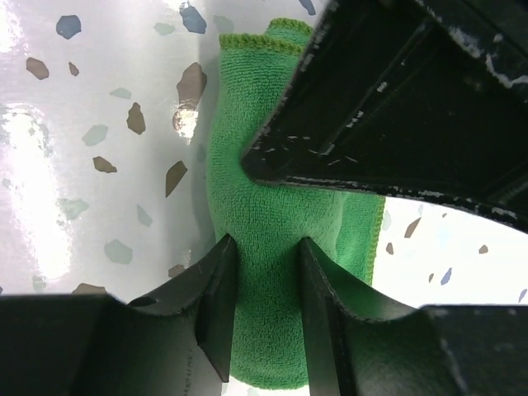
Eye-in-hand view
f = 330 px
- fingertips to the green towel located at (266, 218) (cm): 2.6
